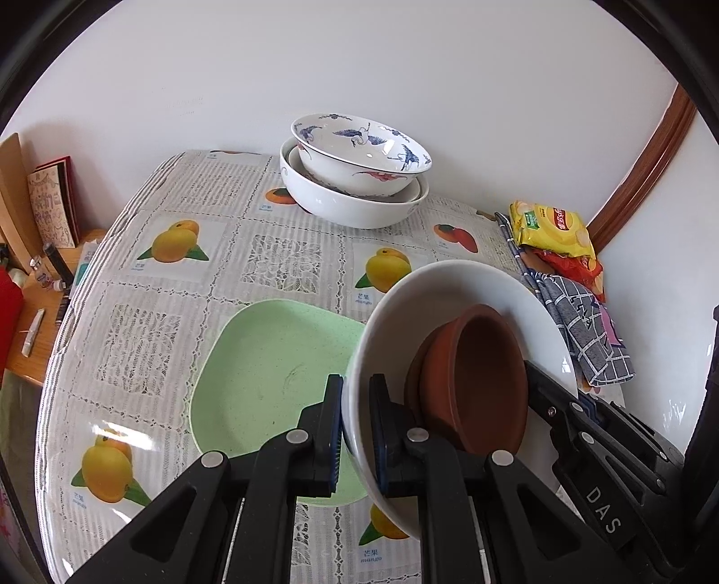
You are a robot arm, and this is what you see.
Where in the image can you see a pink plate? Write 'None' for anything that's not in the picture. None
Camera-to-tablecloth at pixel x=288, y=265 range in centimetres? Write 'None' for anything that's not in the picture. 27.9
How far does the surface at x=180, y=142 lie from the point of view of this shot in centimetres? 33.7
